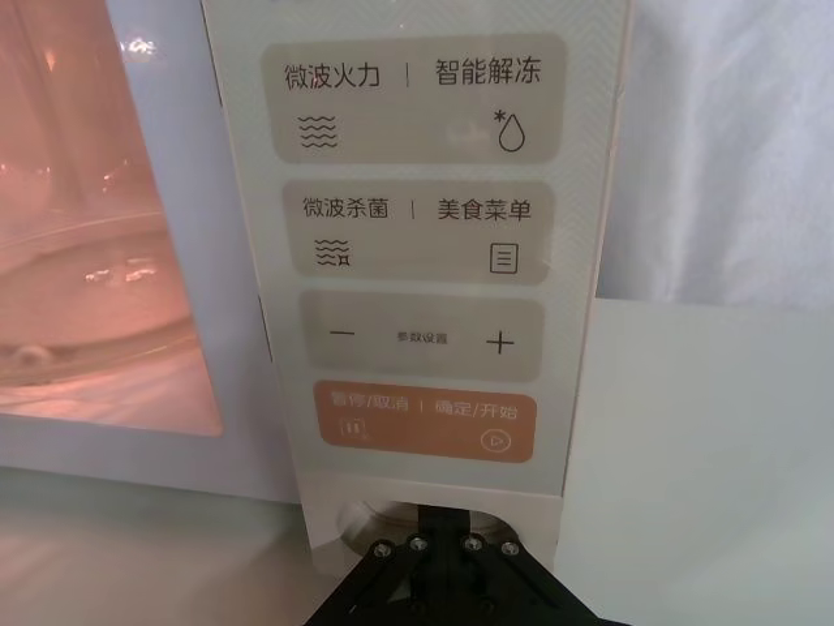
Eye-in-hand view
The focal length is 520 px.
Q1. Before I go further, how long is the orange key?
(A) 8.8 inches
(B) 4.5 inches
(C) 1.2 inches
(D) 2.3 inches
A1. (D)

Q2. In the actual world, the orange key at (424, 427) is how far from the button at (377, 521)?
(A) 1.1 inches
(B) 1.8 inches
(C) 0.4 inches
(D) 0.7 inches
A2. (B)

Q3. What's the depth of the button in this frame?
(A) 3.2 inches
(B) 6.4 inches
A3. (B)

